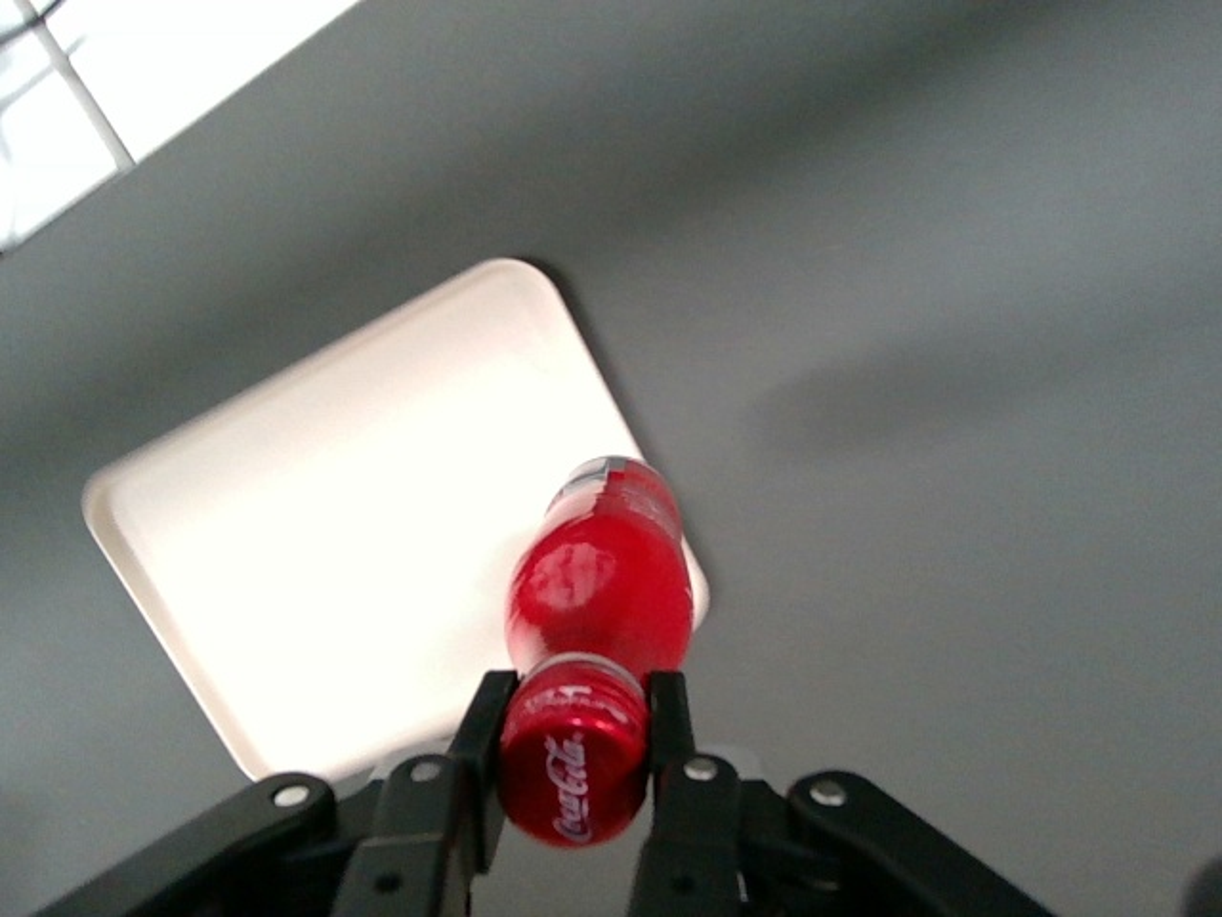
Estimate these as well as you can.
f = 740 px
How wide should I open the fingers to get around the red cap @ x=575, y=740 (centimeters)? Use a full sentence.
The red cap @ x=575, y=740 is approximately 2.4 centimeters in width.
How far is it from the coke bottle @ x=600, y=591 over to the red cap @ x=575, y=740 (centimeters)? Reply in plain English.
Straight-line distance, the coke bottle @ x=600, y=591 to the red cap @ x=575, y=740: 5.1 centimeters.
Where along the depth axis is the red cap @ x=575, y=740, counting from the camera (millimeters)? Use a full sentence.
In camera coordinates, the red cap @ x=575, y=740 has a depth of 121 millimeters.
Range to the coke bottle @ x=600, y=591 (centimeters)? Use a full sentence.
Along the camera's viewing axis, the coke bottle @ x=600, y=591 is 16.9 centimeters out.
